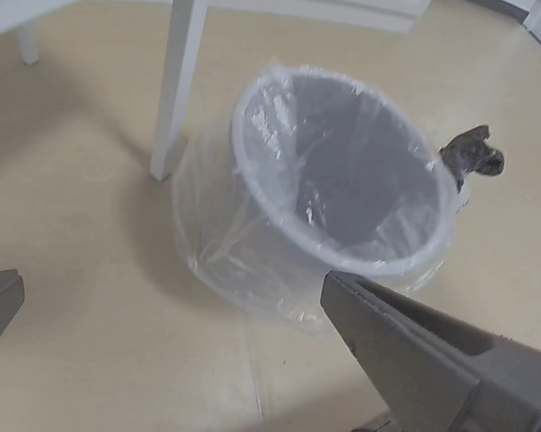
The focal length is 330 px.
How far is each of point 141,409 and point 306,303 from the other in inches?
9.52

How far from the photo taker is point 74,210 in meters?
0.417

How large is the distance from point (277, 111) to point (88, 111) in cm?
35.6

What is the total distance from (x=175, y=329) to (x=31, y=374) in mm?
183

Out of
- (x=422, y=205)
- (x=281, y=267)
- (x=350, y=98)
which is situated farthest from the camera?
(x=350, y=98)

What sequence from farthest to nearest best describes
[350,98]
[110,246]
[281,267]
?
[110,246]
[350,98]
[281,267]

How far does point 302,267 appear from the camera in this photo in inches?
10.23

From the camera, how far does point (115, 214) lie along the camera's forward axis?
17.36 inches

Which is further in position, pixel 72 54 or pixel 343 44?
pixel 343 44

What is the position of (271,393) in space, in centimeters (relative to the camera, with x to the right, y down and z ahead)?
(1.1, 22.6, 42.9)

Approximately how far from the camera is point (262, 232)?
0.836ft

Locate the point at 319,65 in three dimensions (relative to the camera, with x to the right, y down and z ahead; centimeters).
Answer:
(13.5, -35.8, 78.1)

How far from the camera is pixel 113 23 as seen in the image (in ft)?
2.020

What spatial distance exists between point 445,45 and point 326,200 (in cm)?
109.5

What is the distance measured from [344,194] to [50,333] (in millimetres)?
397

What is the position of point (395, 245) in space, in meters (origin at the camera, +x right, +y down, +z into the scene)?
(0.124, 0.032, 0.345)

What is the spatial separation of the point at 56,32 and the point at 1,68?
0.160 m

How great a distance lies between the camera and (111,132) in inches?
19.30

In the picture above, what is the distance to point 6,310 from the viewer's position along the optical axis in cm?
8.0

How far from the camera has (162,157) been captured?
1.444 feet

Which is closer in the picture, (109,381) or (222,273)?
(222,273)

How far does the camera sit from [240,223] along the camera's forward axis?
0.870 ft

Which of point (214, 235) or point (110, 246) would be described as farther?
point (110, 246)
